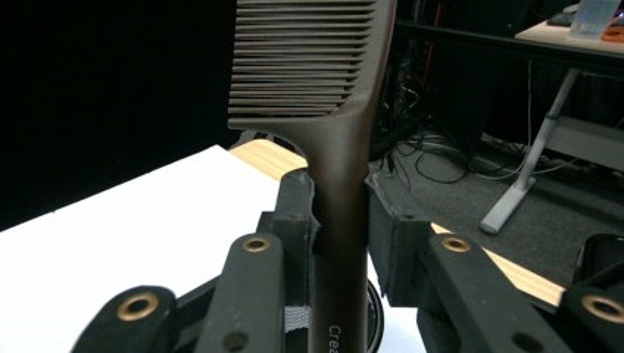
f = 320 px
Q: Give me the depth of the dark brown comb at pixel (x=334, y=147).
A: 84 mm
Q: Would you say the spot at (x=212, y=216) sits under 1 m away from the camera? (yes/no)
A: yes
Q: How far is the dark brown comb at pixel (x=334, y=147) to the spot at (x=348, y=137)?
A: 4 mm
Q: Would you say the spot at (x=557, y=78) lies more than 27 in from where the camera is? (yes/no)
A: yes
